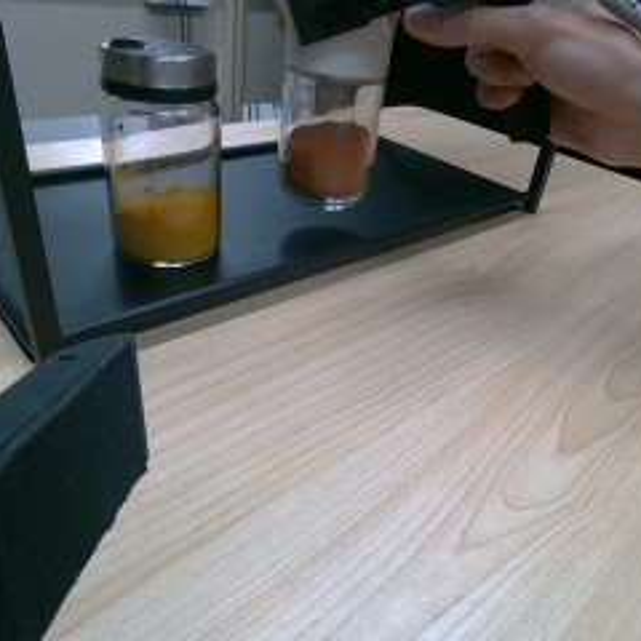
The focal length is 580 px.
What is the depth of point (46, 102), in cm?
153.2
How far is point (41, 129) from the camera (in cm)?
157.9
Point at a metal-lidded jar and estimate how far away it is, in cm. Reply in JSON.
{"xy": [161, 124], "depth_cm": 32.7}
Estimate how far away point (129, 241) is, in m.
0.374
